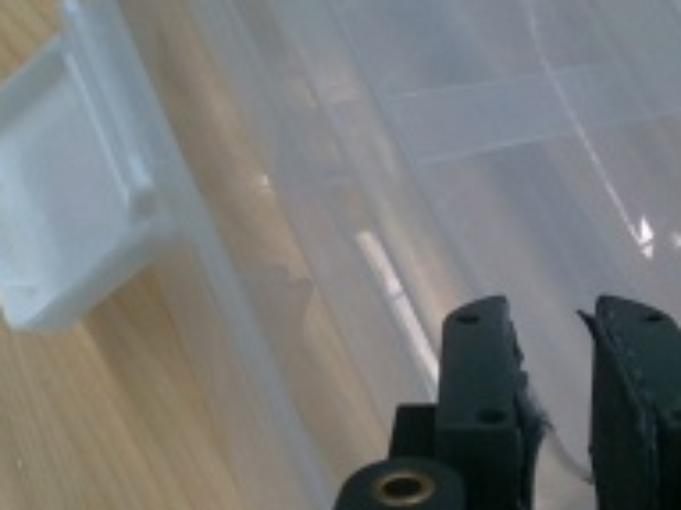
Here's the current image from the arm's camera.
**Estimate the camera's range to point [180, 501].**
24.0 cm

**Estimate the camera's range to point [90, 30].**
20.2 cm

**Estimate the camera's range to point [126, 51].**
20.2 cm

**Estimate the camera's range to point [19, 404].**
25.0 cm

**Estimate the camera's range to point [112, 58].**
19.9 cm

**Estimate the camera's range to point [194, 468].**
24.6 cm

